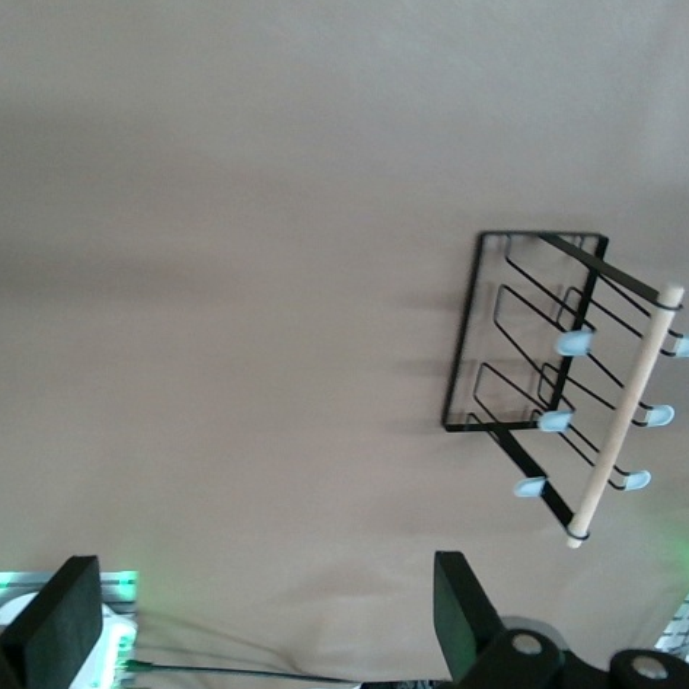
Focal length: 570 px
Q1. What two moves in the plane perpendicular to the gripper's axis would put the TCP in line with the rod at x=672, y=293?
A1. You'd move 25.4cm right and 8.1cm up.

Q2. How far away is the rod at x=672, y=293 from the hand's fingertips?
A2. Estimated at 34.5cm.

